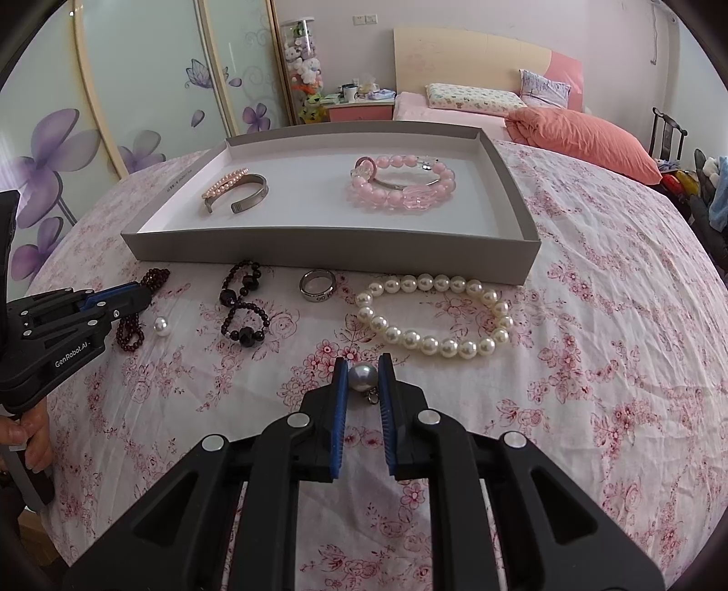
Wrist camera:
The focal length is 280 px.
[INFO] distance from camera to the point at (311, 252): 15.8 cm
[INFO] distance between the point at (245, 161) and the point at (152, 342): 25.9 cm
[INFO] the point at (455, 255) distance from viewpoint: 14.0 cm
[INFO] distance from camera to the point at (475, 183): 22.4 cm
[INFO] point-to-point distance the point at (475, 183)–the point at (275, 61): 221.2 cm
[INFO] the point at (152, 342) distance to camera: 14.6 cm
